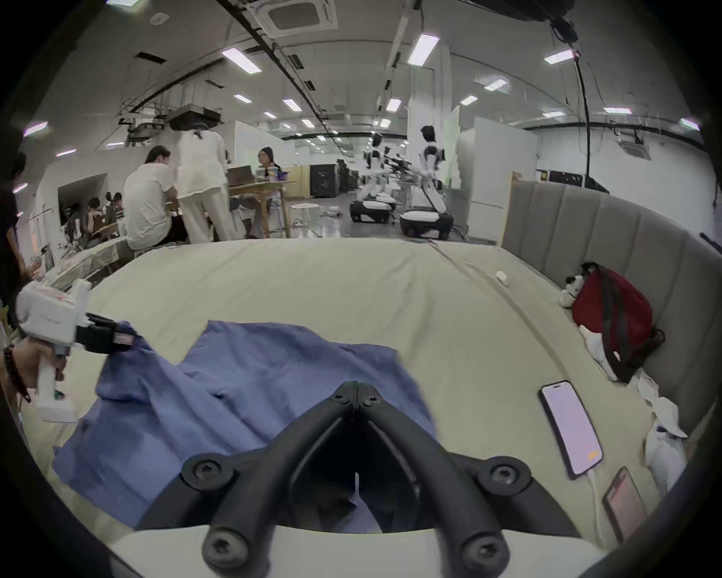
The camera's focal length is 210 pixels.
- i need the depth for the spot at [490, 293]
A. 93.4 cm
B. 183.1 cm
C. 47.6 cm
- C
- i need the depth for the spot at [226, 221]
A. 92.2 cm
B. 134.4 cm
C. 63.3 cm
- B
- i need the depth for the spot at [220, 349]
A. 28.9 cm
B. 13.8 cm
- A
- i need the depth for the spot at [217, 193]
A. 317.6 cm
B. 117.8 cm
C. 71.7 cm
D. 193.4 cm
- B
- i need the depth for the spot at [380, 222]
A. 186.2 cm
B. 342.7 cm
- B
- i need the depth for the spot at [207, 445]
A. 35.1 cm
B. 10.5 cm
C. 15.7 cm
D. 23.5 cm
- C
